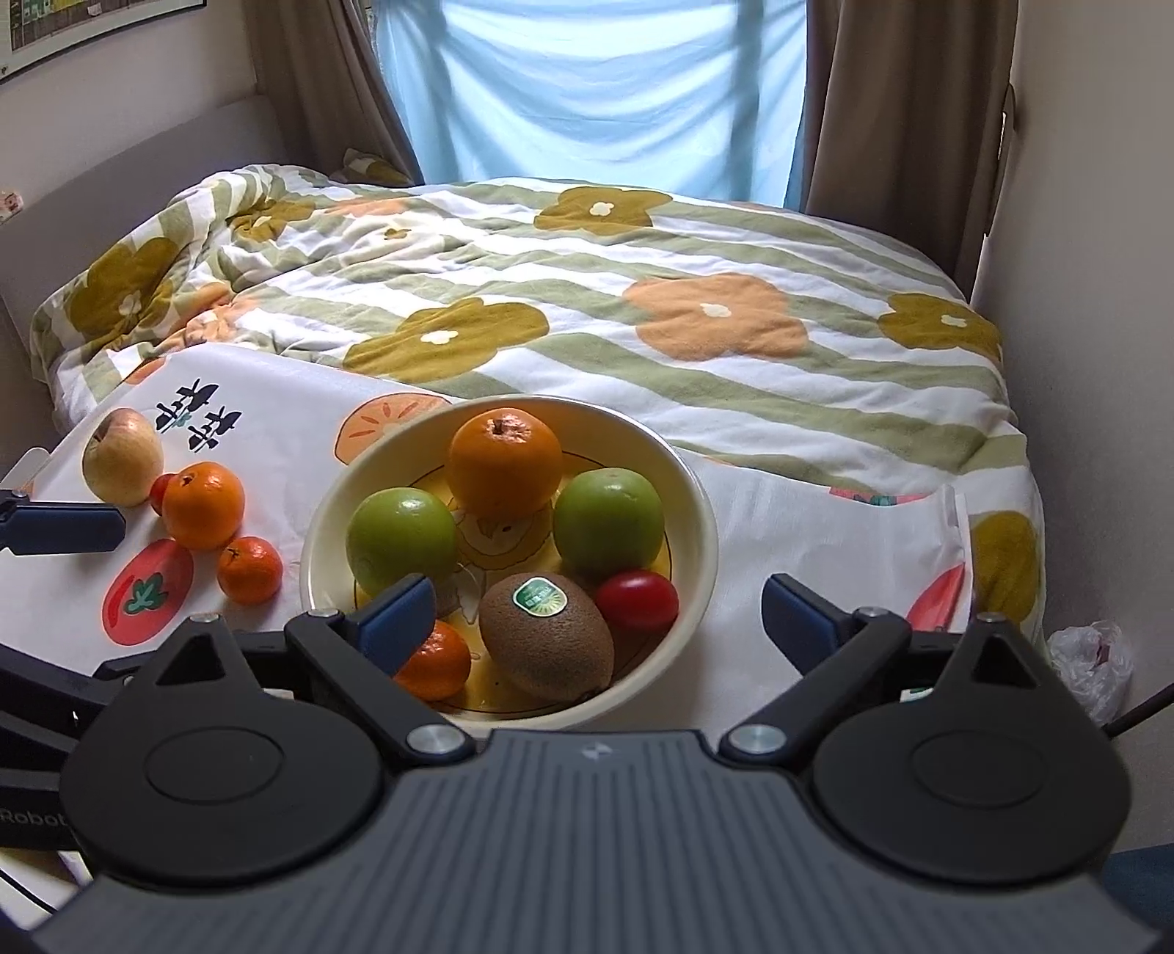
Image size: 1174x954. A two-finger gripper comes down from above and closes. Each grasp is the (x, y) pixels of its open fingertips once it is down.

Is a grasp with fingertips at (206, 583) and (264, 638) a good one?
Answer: No

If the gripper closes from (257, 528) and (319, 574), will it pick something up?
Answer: No

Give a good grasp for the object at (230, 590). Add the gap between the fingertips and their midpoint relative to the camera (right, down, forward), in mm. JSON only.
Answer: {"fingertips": [[209, 633], [298, 525]], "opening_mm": 85, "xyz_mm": [-190, 70, 258]}

